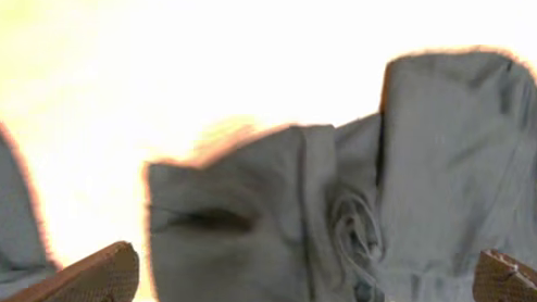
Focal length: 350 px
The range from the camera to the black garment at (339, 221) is 279 mm.
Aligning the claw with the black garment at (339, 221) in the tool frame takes 26 mm right and 111 mm down.
